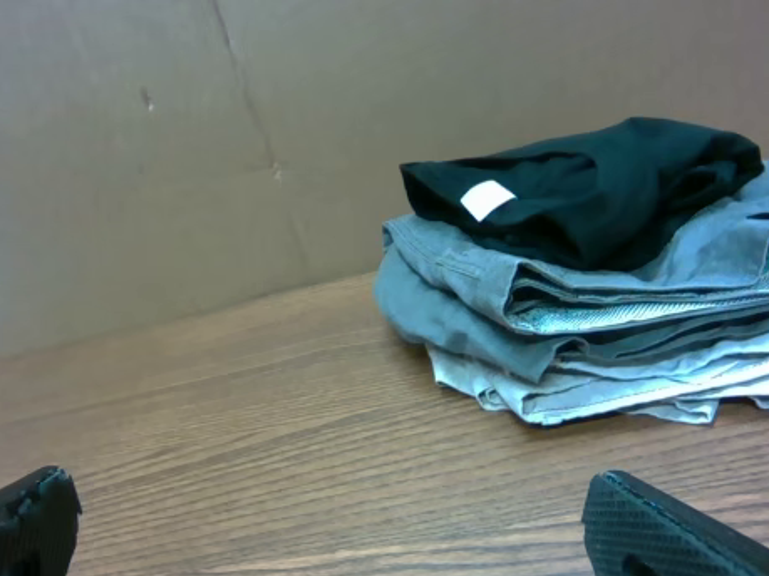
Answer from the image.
Would the gripper have to move left or right to meet the small black cloth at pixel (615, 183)? Answer in a sentence.
The side of the gripper that the small black cloth is on is the right.
How much approach distance remains between the fingertips and the small black cloth (metres)? Answer in a sentence.
Looking down the gripper's axis, the fingertips are behind the small black cloth by 0.275 m.
